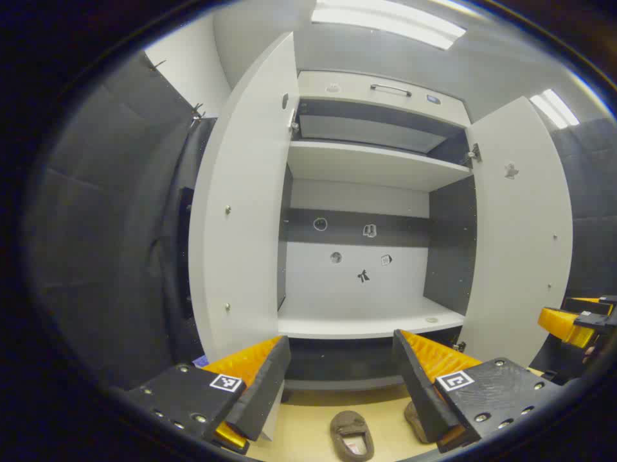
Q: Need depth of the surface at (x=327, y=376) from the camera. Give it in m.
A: 0.422 m
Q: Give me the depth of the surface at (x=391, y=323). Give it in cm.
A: 39.3 cm
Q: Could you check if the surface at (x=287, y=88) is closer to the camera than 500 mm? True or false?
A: true
